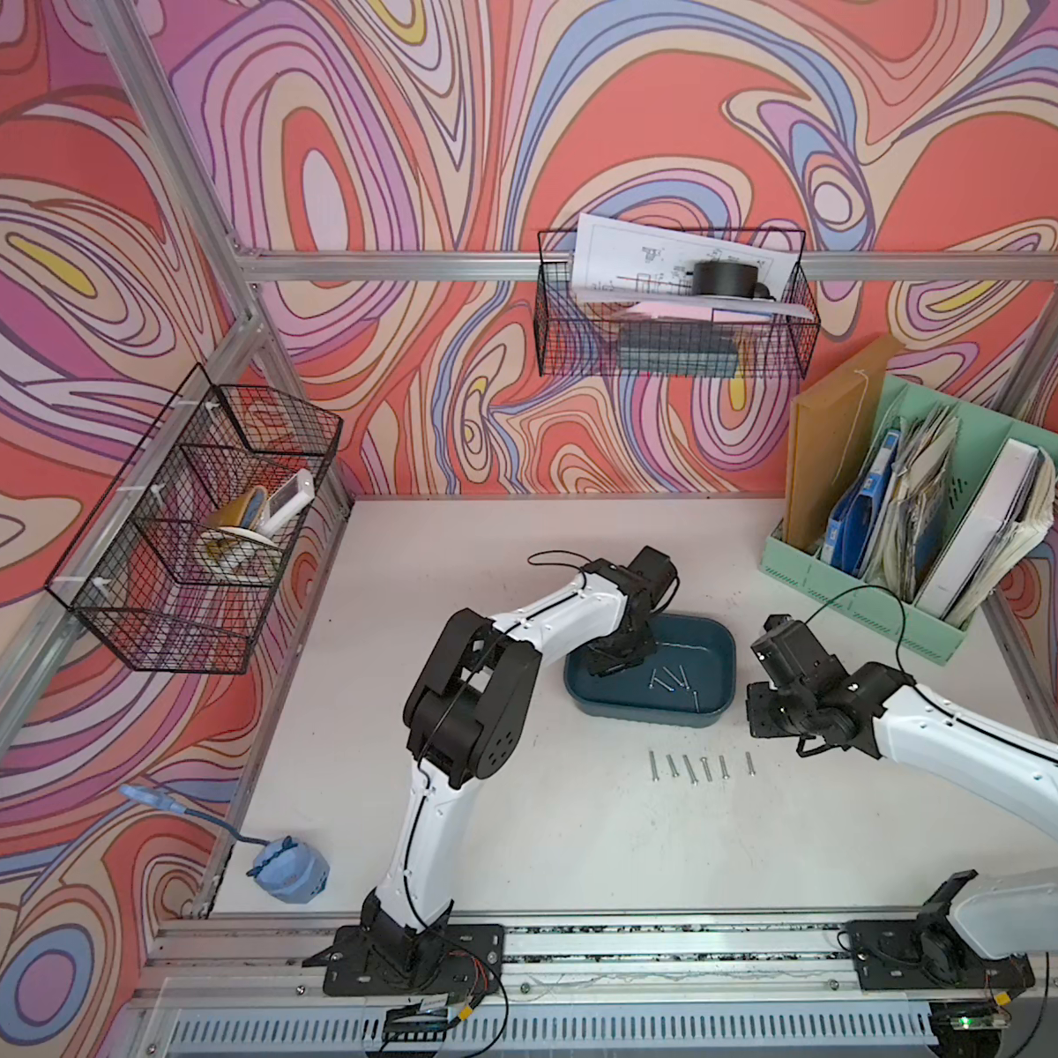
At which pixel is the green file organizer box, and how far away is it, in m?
(916, 512), 0.911 m
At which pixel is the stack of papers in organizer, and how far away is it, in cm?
(925, 437), 94.8 cm
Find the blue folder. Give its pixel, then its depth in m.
(850, 529), 1.002 m
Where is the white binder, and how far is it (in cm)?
(1006, 487), 87.3 cm
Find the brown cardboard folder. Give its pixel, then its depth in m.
(832, 418), 0.889 m
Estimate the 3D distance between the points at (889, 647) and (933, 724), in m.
0.502
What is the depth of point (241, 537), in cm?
71.9
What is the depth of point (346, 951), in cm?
74.0
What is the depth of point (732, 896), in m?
0.796
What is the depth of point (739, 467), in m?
1.221
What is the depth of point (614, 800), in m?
0.878
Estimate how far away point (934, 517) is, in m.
0.997
